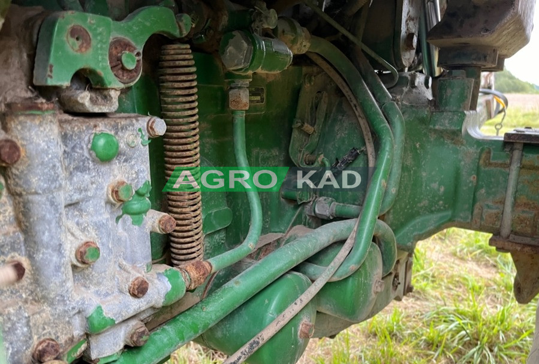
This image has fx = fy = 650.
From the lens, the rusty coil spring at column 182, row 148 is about 28.1 inches away.
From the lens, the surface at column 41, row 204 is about 21.6 inches away.
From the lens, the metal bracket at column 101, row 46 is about 22.5 inches away.
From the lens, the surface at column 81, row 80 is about 23.0 inches away.
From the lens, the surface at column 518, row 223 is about 37.4 inches away.
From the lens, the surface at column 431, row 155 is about 39.5 inches away.
